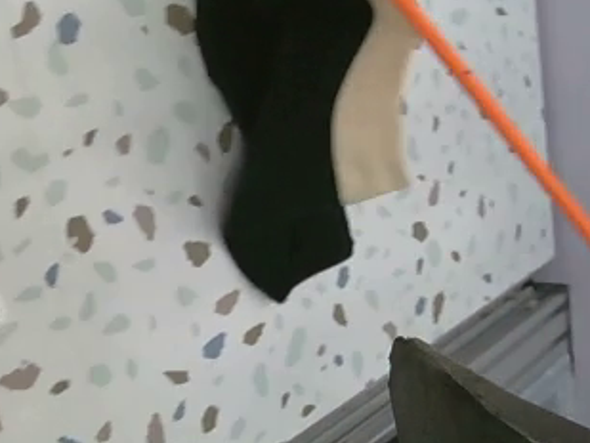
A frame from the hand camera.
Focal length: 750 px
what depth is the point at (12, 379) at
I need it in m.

0.334 m

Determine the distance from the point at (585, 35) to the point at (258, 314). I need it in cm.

43.7 cm

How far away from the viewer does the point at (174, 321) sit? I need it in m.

0.407 m

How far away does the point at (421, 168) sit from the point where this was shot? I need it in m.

0.581 m

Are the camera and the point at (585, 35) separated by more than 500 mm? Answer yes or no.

Yes

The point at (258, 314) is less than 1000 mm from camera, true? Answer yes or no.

Yes

